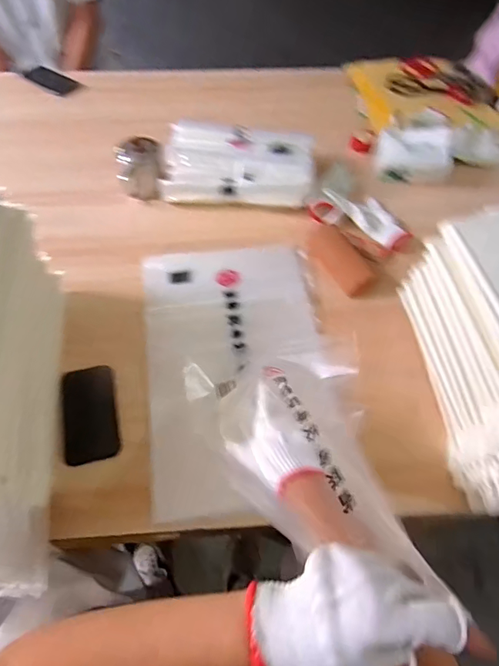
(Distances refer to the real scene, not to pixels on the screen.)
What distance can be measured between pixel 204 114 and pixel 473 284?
0.851m

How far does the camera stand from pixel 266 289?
80.4 centimetres

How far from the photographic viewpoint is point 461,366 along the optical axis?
629 millimetres

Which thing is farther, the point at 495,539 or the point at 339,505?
the point at 495,539

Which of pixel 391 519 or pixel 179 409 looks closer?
pixel 391 519

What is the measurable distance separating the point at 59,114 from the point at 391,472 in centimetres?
120.3

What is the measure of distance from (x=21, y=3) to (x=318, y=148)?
42.53 inches

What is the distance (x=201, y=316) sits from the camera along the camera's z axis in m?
0.780

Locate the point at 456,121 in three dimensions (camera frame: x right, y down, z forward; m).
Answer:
(0.492, -0.503, 1.070)

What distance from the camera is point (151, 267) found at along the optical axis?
0.837 metres

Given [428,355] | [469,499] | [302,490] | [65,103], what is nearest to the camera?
[302,490]

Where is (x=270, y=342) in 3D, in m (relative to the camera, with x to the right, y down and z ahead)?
(0.035, 0.016, 0.735)

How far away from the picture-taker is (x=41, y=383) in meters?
0.609

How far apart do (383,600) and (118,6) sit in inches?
113.03

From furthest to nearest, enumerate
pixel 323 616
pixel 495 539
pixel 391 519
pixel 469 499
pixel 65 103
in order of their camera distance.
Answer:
pixel 495 539
pixel 65 103
pixel 469 499
pixel 391 519
pixel 323 616

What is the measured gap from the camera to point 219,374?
0.712 m

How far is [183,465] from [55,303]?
337 mm

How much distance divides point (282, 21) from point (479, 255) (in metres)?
1.918

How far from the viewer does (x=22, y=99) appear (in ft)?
3.986

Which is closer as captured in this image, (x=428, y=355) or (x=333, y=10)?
(x=428, y=355)

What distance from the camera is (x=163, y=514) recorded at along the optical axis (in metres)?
0.596

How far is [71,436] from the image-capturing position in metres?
0.704

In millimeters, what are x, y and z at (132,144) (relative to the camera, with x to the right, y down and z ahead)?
(-238, -381, 910)
